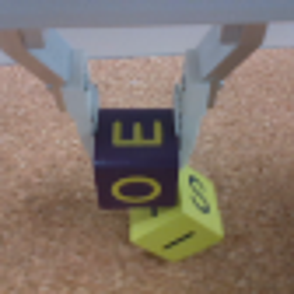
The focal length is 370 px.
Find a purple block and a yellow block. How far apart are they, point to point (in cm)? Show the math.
Purple block: pixel (134, 152), depth ≈ 16.4 cm
Yellow block: pixel (180, 232), depth ≈ 18.2 cm
Difference in the image plane ≈ 4.6 cm
Depth difference = 18.2 - 16.4 = 1.8 cm
Total distance = √(difference in the image plane² + depth difference²) = √(4.6² + 1.8²) = 4.9 cm
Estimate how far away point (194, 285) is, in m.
0.19
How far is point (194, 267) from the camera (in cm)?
20.0
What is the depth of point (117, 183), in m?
0.17
